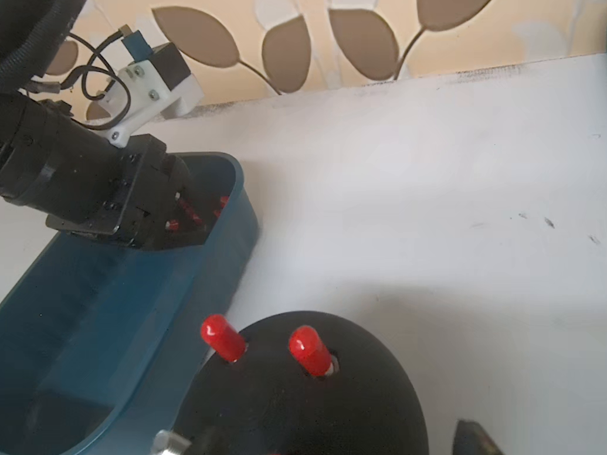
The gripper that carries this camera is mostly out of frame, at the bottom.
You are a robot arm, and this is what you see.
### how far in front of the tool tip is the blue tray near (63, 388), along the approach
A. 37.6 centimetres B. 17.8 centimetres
B. 17.8 centimetres

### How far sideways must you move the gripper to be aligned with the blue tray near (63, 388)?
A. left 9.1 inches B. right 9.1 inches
A. left 9.1 inches

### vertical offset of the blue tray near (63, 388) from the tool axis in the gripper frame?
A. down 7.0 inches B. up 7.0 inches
A. down 7.0 inches

